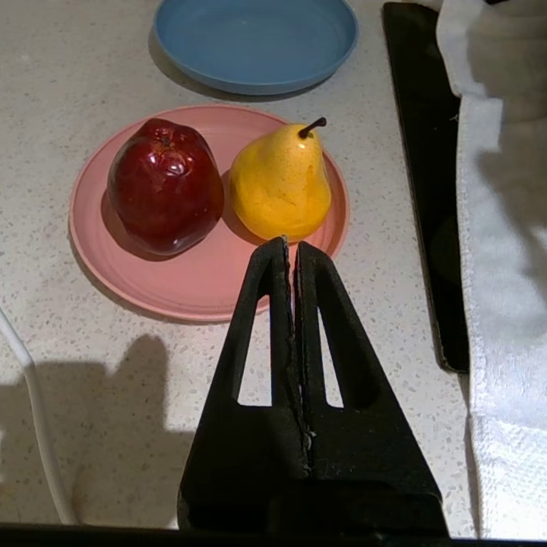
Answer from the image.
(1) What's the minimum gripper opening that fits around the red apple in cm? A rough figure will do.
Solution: 7
